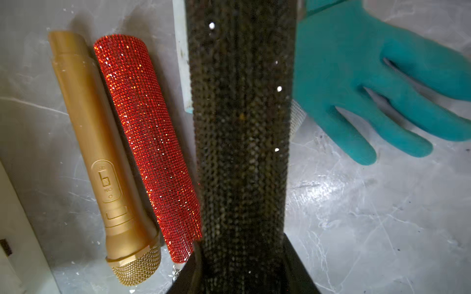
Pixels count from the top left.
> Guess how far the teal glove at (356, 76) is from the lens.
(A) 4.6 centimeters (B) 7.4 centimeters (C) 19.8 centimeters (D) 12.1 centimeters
(D) 12.1 centimeters
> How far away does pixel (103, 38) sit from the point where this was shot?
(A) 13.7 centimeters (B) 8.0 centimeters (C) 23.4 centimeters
(A) 13.7 centimeters
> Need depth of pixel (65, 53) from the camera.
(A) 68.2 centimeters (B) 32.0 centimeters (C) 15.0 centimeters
(C) 15.0 centimeters
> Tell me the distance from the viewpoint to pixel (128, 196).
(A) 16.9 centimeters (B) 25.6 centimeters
(A) 16.9 centimeters
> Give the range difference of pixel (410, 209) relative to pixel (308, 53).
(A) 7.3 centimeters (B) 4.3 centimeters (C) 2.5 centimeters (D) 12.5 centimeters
(C) 2.5 centimeters
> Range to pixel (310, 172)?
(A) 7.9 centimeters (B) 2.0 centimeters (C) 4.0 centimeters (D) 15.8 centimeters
(D) 15.8 centimeters
